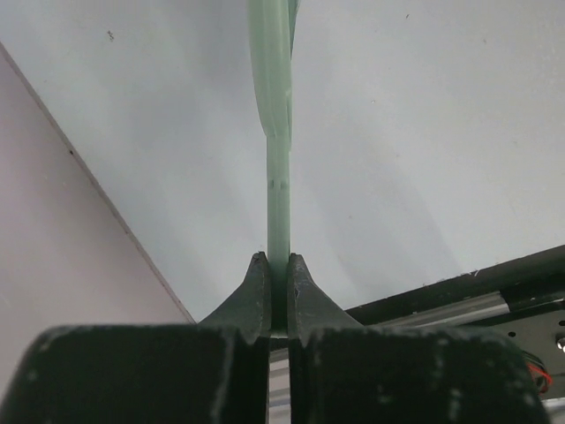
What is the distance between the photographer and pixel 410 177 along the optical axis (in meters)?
0.284

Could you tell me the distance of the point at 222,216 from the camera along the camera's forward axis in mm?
337

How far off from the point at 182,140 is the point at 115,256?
0.181 meters

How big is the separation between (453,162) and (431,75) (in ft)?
0.226

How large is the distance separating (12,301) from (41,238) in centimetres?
6.6

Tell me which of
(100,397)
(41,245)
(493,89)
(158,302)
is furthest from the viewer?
(158,302)

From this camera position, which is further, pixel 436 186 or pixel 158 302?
pixel 158 302

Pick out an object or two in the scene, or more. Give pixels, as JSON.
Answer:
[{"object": "thin flat green sweeper", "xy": [278, 133]}]

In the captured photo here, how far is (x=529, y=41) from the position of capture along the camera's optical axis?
23.2cm

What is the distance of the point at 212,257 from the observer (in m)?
0.359

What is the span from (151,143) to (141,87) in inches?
1.97

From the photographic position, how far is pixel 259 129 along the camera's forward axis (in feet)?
0.967

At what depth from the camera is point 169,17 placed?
0.275 meters

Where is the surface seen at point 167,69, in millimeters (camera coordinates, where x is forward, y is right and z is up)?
(292, -101, 124)

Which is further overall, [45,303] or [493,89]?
[45,303]

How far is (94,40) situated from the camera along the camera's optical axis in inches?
11.64

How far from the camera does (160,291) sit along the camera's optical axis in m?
0.441

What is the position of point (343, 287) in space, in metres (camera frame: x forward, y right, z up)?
(0.339, 0.057, -0.071)
